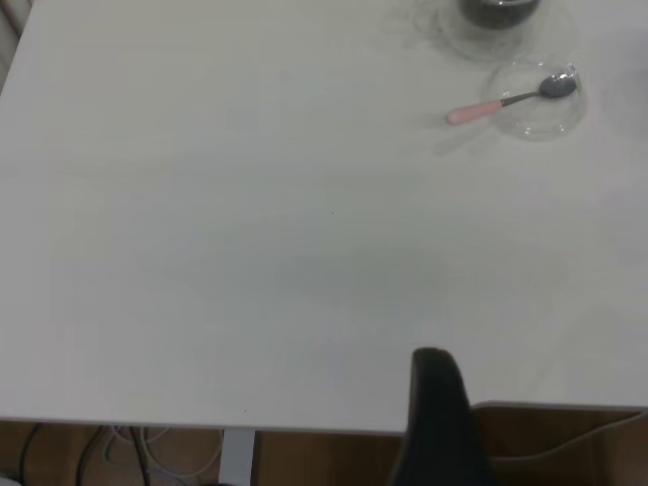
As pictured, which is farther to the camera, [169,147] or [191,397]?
[169,147]

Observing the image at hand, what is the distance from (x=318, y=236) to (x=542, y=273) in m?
0.18

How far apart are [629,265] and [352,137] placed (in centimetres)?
25.5

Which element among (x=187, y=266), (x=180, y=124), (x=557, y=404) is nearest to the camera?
(x=557, y=404)

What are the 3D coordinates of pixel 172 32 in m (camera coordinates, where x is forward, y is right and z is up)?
(0.624, -0.158, 0.217)

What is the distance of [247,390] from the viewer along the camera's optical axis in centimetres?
47.4

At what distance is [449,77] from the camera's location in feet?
1.92

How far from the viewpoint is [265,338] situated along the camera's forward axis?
490 millimetres

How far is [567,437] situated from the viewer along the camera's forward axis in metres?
1.30

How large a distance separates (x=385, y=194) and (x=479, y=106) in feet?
0.41

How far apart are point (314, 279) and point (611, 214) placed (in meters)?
0.25

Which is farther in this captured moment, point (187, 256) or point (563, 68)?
point (563, 68)

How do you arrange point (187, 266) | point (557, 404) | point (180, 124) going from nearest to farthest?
point (557, 404) < point (187, 266) < point (180, 124)

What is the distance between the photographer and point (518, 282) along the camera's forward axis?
498 millimetres

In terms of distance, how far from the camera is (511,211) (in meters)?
0.52

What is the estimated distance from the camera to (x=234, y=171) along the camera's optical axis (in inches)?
21.81

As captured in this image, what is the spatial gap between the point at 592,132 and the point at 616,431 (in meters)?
0.96

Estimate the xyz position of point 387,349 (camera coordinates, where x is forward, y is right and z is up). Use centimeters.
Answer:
(48.0, 4.4, -7.7)

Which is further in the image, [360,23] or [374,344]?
[360,23]

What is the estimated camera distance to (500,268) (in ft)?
1.65

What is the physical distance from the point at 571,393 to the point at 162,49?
0.48m

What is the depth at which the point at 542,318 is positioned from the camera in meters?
0.48

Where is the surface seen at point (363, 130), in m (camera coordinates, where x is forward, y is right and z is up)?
(0.566, 0.030, 0.110)
